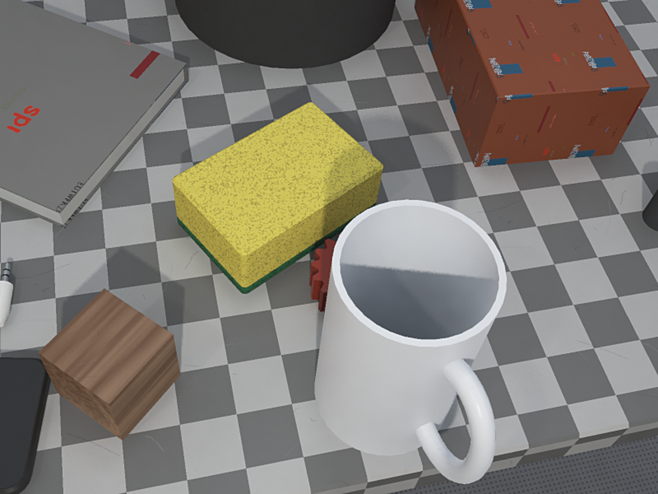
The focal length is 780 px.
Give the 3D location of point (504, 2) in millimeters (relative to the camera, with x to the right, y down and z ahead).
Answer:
(113, -157, 500)

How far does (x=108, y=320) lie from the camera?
1.206 feet

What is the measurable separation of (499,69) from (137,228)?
232 millimetres

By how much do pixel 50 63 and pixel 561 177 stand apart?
1.104ft

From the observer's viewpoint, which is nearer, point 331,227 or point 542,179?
point 331,227

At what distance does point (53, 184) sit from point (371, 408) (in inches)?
9.06

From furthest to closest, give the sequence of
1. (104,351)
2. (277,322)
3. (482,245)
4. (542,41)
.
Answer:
(542,41) > (277,322) > (104,351) > (482,245)

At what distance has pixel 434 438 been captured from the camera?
359mm

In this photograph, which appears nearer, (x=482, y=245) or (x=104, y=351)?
(x=482, y=245)

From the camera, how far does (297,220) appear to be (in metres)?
0.41

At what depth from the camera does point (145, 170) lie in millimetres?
477

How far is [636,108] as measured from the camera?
48.0 cm

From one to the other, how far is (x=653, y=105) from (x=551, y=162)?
0.10m

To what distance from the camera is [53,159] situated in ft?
1.50

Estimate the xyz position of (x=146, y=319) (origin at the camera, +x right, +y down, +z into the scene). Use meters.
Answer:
(-0.086, 0.034, 0.369)

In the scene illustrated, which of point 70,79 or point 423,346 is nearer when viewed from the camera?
point 423,346

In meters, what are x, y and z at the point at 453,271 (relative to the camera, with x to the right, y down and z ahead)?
(0.057, 0.011, 0.354)

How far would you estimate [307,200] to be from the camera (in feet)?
1.38

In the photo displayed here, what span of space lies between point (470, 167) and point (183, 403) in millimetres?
235

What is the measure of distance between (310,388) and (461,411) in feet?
0.26

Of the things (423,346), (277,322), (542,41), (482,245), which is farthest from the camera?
(542,41)

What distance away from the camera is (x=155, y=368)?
0.37m

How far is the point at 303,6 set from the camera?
49.6cm
